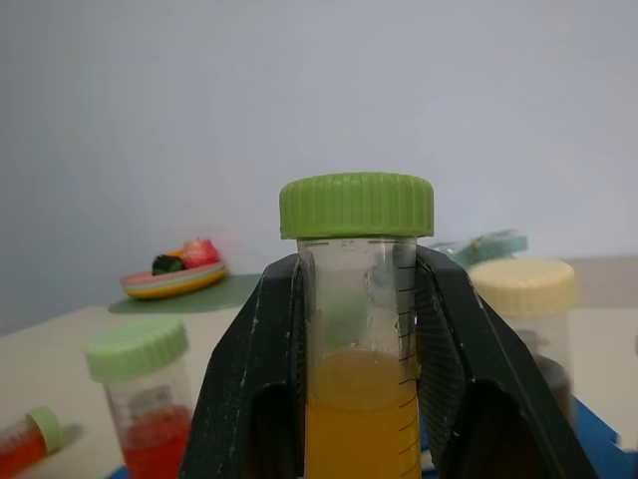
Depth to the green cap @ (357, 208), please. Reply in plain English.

Relative to the camera, the green cap @ (357, 208) sits at a depth of 7.8 centimeters.

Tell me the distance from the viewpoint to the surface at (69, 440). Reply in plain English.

From where the picture was taken, the surface at (69, 440) is about 28.8 centimeters away.

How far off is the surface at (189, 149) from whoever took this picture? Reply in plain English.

The distance from the camera to the surface at (189, 149) comes out to 80.7 centimeters.

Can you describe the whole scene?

A black gripper holds a clear container with a green lid and orange liquid inside. Around it on a pale table are more capped containers, some with red contents and one with a cream lid. Farther back, a colorful plate holds what look like fruit or vegetable items, in front of a plain light wall.

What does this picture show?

A dark two-fingered gripper is holding a clear, capped container of orange liquid, with other containers and a plate of colorful items on a table behind it.

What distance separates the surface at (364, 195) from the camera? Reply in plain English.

The surface at (364, 195) appears at a camera distance of 7.8 centimeters.

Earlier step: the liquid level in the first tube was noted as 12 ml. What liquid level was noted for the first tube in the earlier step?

12 ml

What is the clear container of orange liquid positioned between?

The two dark gripper fingers

